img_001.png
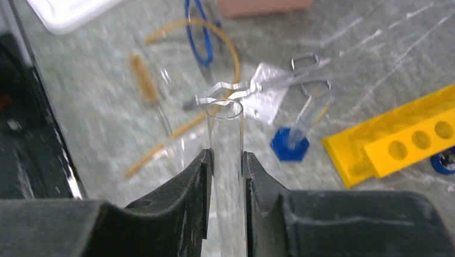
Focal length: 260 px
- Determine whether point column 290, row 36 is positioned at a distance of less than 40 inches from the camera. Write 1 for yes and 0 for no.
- 1
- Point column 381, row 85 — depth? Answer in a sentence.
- Its depth is about 15.9 inches.
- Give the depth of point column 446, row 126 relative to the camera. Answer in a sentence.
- Point column 446, row 126 sits about 11.3 inches away.
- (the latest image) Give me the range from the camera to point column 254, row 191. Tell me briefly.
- Roughly 3.4 inches from the viewpoint.
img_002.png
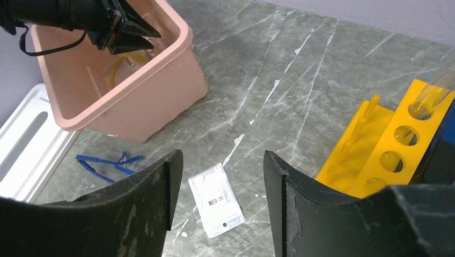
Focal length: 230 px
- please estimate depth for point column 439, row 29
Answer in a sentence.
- It's 13.4 inches away.
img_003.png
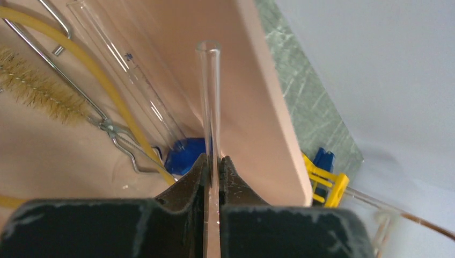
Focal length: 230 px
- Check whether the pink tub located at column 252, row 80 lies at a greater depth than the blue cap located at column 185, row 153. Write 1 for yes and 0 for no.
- 0
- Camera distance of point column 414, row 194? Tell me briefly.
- Around 29.6 inches.
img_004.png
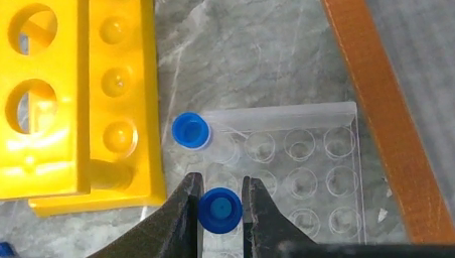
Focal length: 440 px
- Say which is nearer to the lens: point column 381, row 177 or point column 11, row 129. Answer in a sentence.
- That would be point column 11, row 129.
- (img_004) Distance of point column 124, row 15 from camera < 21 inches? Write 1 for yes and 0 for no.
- 1
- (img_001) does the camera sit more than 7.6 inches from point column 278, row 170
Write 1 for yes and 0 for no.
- 1
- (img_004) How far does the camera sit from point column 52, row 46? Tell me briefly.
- Depth: 6.8 inches.
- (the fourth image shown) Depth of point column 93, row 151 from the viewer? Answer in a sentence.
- It's about 9.7 inches away.
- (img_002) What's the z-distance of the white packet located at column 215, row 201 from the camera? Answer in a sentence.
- The white packet located at column 215, row 201 sits about 13.5 inches away.
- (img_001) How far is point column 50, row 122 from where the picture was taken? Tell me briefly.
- About 16.1 inches.
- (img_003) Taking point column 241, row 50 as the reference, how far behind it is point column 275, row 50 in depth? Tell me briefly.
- By about 8.9 inches.
